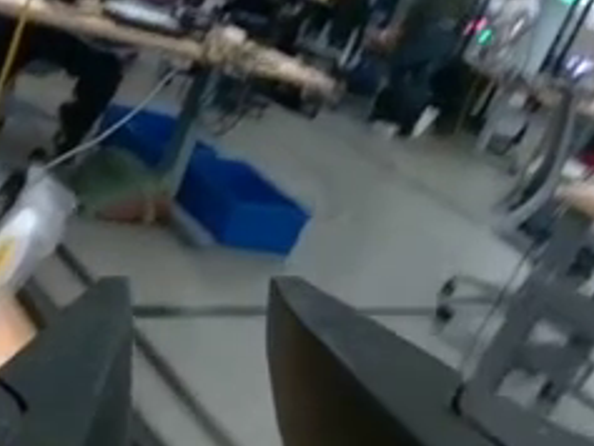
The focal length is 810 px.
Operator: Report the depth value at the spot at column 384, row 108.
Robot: ~601.8 centimeters.
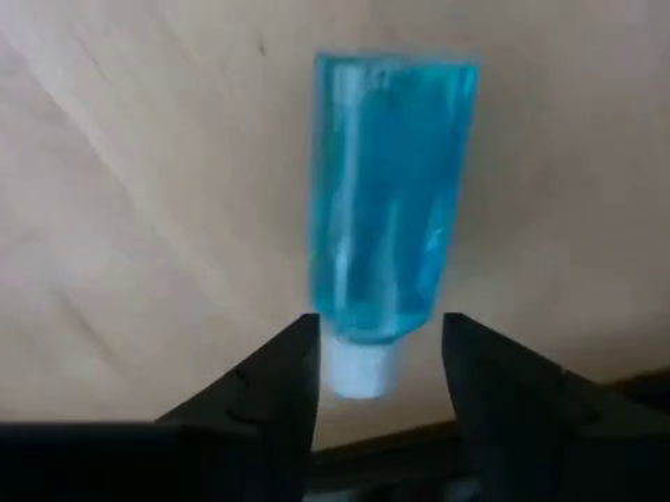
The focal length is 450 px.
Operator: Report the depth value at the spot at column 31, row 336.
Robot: ~20.0 centimeters.
